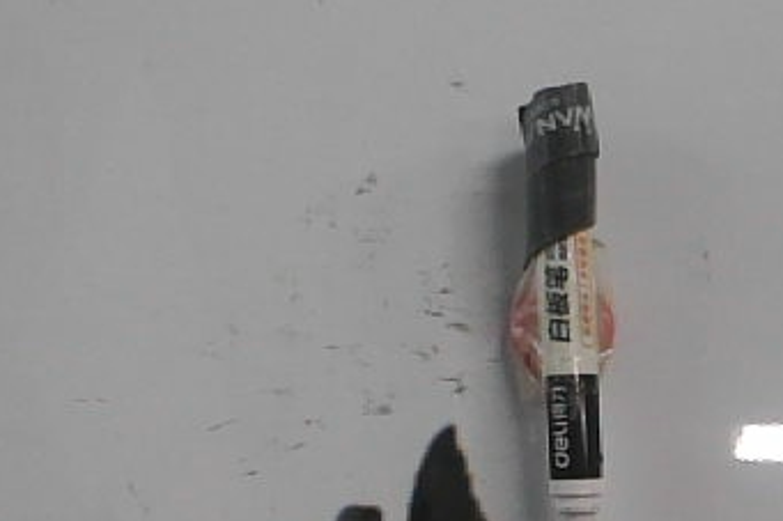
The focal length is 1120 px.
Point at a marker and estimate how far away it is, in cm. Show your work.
Pixel: (563, 310)
Edge pixels: (513, 339), (611, 339)
Size in the image = 611 − 513 = 98 px
Physical size ≈ 2.7 cm
Depth = focal length × physical size ÷ size in the image = 1120 × 2.7 ÷ 98 = 30.9 cm
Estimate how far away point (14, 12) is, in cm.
35.2
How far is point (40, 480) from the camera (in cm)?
32.6
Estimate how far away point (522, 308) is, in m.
0.313
